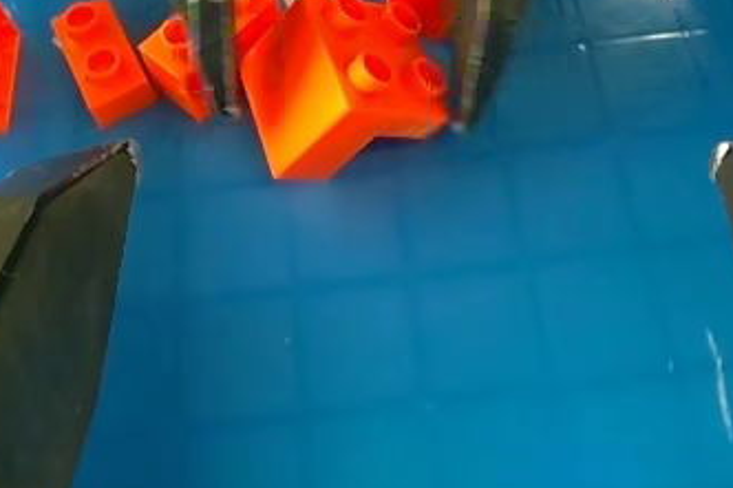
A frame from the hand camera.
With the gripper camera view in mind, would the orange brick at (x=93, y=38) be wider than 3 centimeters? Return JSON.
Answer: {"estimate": false}
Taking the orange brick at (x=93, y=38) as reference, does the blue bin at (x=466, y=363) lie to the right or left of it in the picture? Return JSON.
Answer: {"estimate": "right"}
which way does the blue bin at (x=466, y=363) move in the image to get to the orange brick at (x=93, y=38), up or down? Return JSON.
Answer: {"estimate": "up"}
